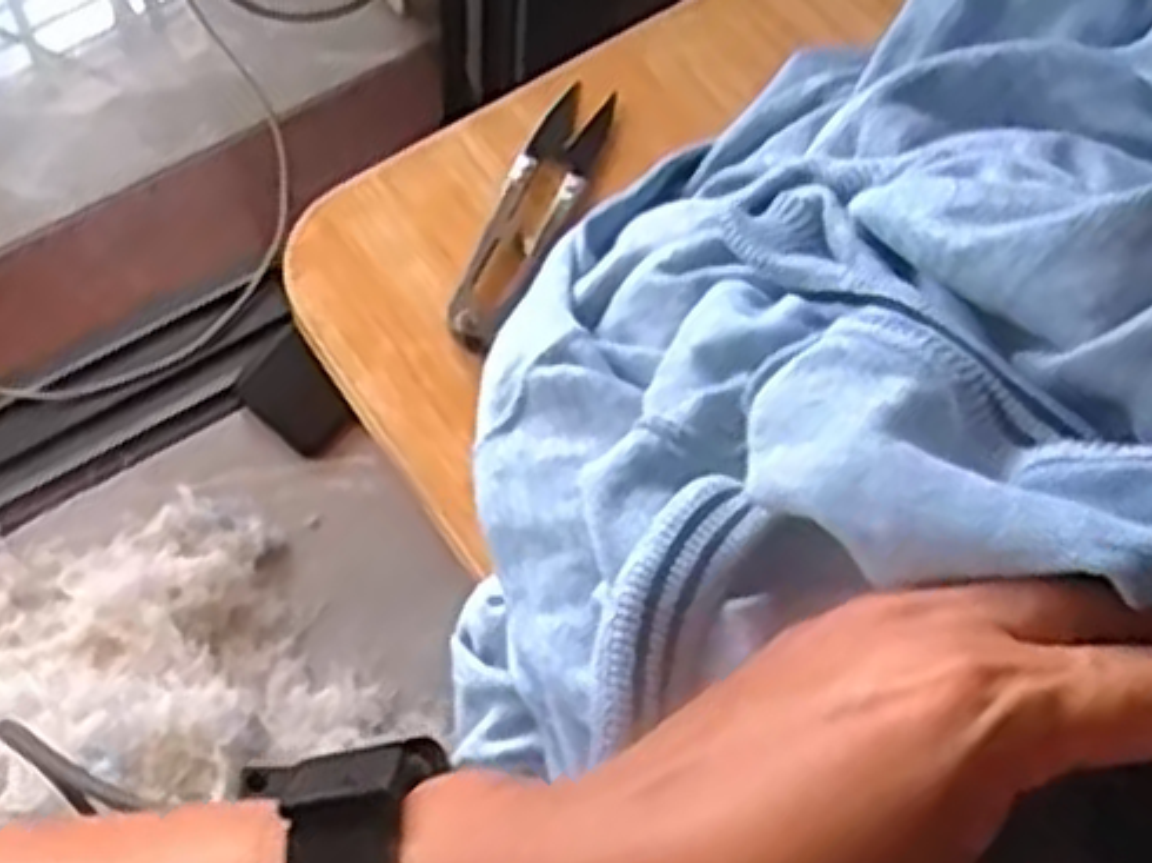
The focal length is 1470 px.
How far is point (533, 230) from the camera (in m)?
0.445
